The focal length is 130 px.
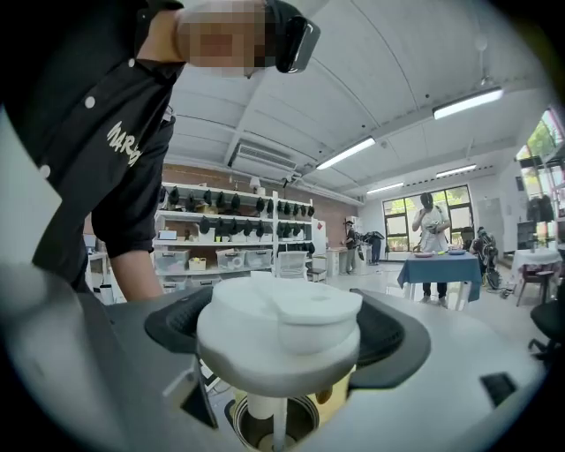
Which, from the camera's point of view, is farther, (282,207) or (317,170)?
(317,170)

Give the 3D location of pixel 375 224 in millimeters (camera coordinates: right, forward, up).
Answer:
(3994, 4972, -56)

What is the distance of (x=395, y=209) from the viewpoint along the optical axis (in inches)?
174.67

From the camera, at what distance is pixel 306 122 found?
1888 millimetres

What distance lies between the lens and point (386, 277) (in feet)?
9.153

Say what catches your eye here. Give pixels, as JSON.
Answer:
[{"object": "blue-clothed table", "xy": [437, 265]}, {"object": "lid", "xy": [278, 332]}]

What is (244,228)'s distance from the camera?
89.37 inches

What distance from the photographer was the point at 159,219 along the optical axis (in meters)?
1.830

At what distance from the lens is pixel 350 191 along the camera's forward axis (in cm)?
443.6

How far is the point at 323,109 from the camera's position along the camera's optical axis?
159.5 cm

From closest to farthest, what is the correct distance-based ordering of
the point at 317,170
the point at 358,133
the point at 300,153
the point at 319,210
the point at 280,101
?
the point at 280,101 < the point at 358,133 < the point at 300,153 < the point at 317,170 < the point at 319,210

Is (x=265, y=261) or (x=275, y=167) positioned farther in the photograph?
(x=275, y=167)

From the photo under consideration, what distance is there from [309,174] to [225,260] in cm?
283.8

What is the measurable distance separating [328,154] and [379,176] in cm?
195.1

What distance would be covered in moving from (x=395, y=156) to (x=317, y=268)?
325.7cm

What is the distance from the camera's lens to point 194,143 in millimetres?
2173

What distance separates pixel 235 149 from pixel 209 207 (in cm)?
129.7

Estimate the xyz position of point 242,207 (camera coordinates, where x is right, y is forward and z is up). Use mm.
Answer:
(-849, 2862, 359)
